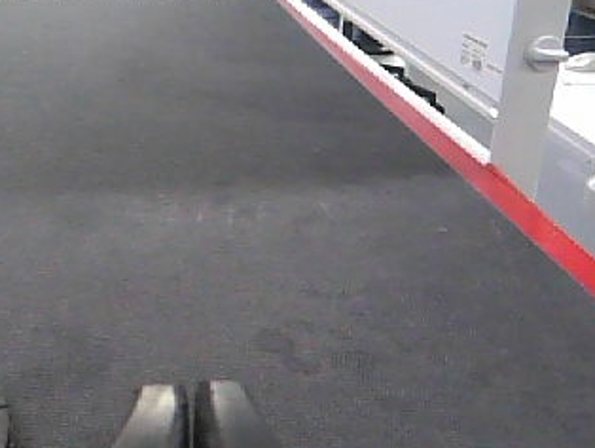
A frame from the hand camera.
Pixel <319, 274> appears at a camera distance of 22.0 inches.
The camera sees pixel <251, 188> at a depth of 26.5 inches.
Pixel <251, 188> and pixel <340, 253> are 4.5 inches apart.
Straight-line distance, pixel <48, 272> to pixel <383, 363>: 7.8 inches.
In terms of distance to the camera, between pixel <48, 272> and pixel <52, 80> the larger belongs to pixel <52, 80>.
